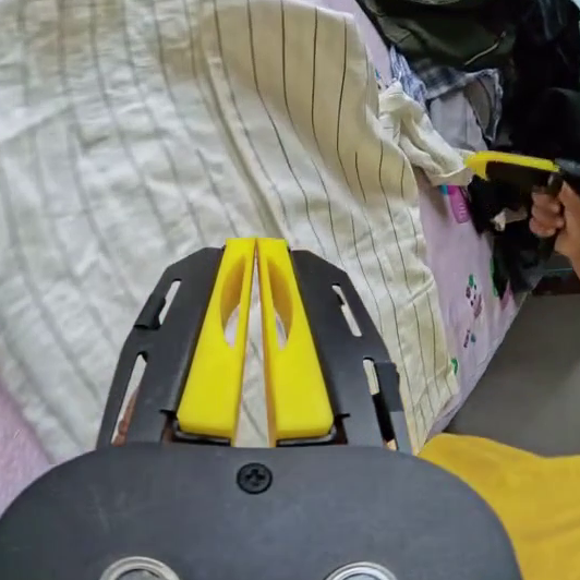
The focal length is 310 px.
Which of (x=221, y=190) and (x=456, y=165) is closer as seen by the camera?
(x=221, y=190)

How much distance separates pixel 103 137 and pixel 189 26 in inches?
4.69

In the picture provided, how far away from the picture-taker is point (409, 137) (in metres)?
0.39

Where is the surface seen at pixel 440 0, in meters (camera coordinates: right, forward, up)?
(0.284, 0.337, 0.469)

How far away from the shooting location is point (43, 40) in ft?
0.37

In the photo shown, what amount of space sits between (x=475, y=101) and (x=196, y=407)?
66.3 cm

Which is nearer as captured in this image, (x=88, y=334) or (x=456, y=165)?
(x=88, y=334)

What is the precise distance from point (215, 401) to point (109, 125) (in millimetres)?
194

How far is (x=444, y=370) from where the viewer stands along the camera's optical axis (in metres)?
0.44

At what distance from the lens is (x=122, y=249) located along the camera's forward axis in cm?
17.3

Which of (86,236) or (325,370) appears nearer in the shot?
(325,370)

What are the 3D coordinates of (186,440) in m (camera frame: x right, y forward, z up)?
(-0.023, 0.065, -0.036)

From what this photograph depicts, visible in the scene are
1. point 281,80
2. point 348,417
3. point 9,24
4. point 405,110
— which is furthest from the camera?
point 405,110

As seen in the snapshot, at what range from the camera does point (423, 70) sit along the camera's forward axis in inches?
16.58

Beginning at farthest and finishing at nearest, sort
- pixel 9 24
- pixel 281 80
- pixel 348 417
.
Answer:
pixel 281 80 > pixel 9 24 > pixel 348 417

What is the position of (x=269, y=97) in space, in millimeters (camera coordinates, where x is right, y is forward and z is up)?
(-14, 231, 165)

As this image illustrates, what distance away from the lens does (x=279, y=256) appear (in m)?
0.11

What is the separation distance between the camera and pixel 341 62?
0.23m

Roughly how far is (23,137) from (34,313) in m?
0.11

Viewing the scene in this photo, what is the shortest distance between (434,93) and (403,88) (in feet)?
0.28

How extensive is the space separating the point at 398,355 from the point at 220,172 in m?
0.28

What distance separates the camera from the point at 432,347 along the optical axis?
40.2cm

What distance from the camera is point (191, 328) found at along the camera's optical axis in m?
0.08
